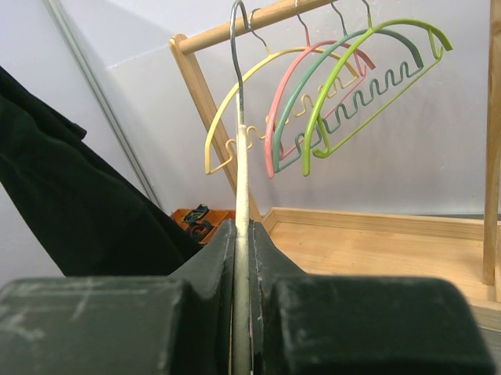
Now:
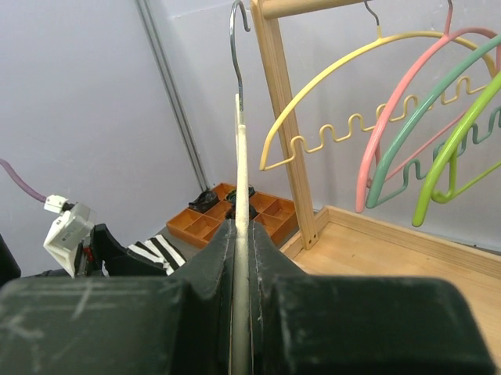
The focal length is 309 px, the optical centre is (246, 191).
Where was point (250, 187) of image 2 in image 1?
[204, 206]
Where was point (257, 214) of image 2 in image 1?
[213, 227]
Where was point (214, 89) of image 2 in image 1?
[156, 124]
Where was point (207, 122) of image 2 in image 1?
[155, 155]
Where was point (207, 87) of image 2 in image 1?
[150, 123]
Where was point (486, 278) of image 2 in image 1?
[405, 236]
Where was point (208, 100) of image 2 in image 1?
[153, 134]
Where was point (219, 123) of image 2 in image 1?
[166, 153]
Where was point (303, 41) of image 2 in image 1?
[223, 71]
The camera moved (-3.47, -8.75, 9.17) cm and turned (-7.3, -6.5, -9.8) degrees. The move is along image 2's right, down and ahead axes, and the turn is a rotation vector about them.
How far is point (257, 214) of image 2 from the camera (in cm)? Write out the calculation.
Same point in image 1: (213, 227)
Lens distortion: small
With the camera's turn undone = (213, 227) rotated by (7.3, 6.5, 9.8) degrees = (246, 184)
Disparity in y = 184 − 214 = -30 px
Pixels from centre = 184 − 191 = -7 px
Depth = (focal length × move down − pixels from centre × move ahead) ÷ disparity = (309 × (-8.75) − (-7) × 9.17) ÷ (-30) = (-2703.75 − (-64.19)) ÷ (-30) = -2639.56 ÷ (-30) = 88.0 cm
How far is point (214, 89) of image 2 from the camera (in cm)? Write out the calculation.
Same point in image 1: (156, 124)
Lens distortion: small
With the camera's turn undone = (156, 124) rotated by (7.3, 6.5, 9.8) degrees = (206, 72)
Disparity in y = 72 − 89 = -17 px
Pixels from centre = 72 − 191 = -119 px
Depth = (focal length × move down − pixels from centre × move ahead) ÷ disparity = (309 × (-8.75) − (-119) × 9.17) ÷ (-17) = (-2703.75 − (-1091.23)) ÷ (-17) = -1612.52 ÷ (-17) = 94.9 cm
